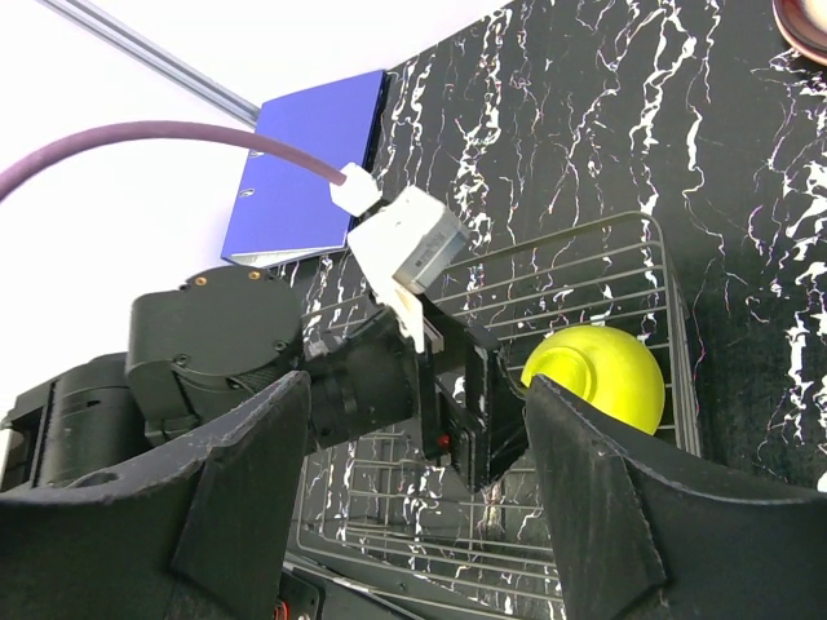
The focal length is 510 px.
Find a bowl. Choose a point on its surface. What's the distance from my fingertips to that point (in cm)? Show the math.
Where the fingertips would meet: at (412, 381), depth ≈ 14.9 cm
Bowl: at (607, 375), depth ≈ 34.5 cm
Forward = object depth - fingertip depth = 34.5 - 14.9 = 19.6 cm
Right of the fingertips ≈ 13.1 cm
Down from the fingertips ≈ 2.1 cm
Distance = sqrt(forward^2 + right^2 + down^2) = sqrt(19.6^2 + 13.1^2 + 2.1^2) = 23.7 cm
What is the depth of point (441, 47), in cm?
73.7
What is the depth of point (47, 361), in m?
0.727
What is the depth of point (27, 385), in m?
0.710
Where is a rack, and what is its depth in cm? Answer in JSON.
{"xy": [582, 277], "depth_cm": 47.0}
